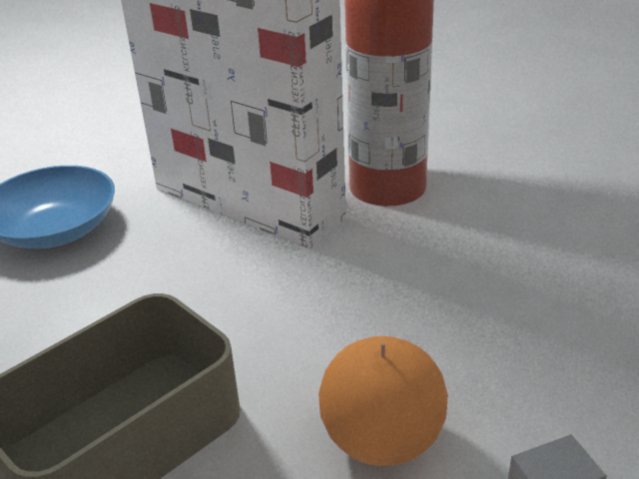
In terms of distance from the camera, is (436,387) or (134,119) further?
(134,119)

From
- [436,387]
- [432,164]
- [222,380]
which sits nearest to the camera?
[436,387]

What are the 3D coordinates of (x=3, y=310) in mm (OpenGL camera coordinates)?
(-259, -58, -654)

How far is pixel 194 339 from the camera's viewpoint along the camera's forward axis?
562 mm

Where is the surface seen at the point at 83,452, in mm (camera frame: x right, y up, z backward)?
(-134, -121, -452)

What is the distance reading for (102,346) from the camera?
0.554 meters

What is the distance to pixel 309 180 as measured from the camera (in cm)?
66.7

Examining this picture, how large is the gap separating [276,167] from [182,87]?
0.367 ft

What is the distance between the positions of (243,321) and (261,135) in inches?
6.21

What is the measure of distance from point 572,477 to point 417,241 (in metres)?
0.295

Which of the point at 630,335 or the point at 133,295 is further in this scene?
the point at 133,295

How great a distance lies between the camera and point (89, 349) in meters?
0.547

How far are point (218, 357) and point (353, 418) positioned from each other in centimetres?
11.9

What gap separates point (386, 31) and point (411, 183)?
15.3 centimetres

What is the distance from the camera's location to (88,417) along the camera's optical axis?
0.550 m

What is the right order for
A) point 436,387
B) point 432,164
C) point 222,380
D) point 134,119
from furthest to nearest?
point 134,119 → point 432,164 → point 222,380 → point 436,387

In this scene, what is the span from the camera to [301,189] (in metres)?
0.672

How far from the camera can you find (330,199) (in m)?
0.707

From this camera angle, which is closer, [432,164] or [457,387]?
[457,387]

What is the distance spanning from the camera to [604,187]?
2.518ft

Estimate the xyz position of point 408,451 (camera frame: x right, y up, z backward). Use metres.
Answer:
(0.053, -0.127, -0.477)

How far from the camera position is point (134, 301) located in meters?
0.560

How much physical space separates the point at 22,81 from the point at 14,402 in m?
0.630
